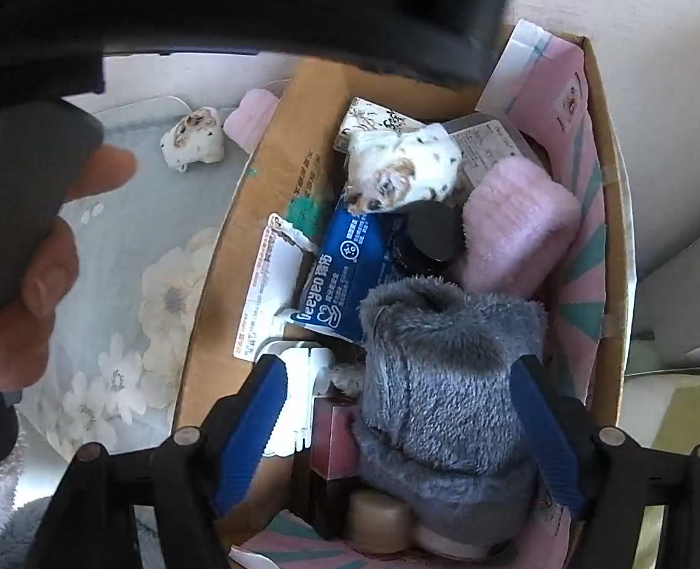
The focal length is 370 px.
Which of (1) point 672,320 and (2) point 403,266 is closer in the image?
(2) point 403,266

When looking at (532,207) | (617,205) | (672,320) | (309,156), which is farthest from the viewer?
(672,320)

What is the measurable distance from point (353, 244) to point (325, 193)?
0.04m

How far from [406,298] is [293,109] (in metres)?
0.13

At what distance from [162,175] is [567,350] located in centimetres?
39.6

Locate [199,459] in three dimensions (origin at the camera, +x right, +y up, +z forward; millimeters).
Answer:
(-36, -41, 75)

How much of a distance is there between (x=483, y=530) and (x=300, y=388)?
4.86 inches

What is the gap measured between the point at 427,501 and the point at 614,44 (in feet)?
1.04

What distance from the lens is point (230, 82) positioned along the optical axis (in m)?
0.34

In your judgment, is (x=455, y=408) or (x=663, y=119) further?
(x=663, y=119)

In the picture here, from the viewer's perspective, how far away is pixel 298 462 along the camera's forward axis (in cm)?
20.4

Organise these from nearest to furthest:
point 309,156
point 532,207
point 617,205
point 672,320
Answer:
1. point 617,205
2. point 532,207
3. point 309,156
4. point 672,320

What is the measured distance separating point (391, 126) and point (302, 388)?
175 mm

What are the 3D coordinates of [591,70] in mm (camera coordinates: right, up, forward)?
(137, 124, 154)

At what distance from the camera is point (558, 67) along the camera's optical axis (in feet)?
0.60

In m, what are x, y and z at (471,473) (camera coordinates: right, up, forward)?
(0.050, -0.083, 0.141)

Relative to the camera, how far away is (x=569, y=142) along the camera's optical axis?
0.18m

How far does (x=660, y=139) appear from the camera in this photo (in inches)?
8.90

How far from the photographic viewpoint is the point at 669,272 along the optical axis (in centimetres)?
35.7

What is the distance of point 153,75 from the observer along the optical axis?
1.138ft

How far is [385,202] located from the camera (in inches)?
7.98

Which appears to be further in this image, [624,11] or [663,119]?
[663,119]

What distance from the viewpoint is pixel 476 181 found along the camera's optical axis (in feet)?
0.71
